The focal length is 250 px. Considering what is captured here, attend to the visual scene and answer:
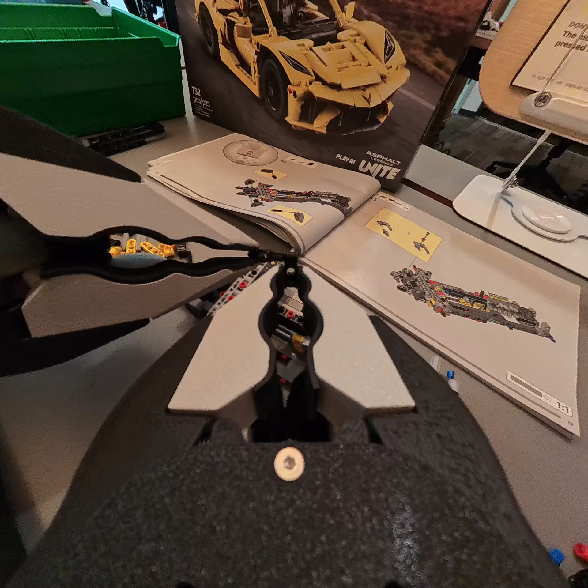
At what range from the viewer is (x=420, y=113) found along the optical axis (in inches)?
11.51

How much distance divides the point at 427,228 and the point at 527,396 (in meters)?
0.205

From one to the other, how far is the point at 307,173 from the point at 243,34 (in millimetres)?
190

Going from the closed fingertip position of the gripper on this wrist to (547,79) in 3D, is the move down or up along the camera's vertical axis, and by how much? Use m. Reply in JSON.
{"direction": "up", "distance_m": 0.192}

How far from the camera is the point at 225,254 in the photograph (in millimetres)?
249

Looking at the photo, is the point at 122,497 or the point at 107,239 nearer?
the point at 122,497

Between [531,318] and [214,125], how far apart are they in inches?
20.84

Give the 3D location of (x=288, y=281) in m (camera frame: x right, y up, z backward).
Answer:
(-0.003, 0.007, -0.143)

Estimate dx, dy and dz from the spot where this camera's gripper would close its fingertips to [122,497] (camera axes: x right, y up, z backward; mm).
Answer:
(-30, -52, 107)

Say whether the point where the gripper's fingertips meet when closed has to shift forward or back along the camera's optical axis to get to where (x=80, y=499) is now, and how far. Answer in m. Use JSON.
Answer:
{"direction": "back", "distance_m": 0.104}

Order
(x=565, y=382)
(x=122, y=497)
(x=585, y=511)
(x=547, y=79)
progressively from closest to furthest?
(x=122, y=497) < (x=585, y=511) < (x=565, y=382) < (x=547, y=79)

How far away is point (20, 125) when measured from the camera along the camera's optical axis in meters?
0.079

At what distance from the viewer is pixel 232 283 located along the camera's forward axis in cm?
22.2

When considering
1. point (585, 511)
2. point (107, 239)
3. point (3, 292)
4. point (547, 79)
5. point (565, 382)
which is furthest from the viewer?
point (547, 79)

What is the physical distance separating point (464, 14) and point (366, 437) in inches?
14.63

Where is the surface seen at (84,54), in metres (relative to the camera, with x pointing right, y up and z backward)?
(-0.259, 0.296, -0.305)

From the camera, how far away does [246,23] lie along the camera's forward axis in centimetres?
31.6

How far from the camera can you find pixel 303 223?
0.837ft

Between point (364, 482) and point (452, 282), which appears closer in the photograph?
point (364, 482)

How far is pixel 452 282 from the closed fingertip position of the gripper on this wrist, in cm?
20.5

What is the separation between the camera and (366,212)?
0.321m

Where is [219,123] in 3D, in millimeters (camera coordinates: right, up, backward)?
(-129, 296, -428)

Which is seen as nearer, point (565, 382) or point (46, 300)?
point (46, 300)

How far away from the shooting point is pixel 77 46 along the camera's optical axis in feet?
0.974

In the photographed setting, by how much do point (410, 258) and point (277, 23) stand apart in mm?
328

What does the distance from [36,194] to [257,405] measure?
0.333 feet

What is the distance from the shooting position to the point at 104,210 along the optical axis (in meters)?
0.095
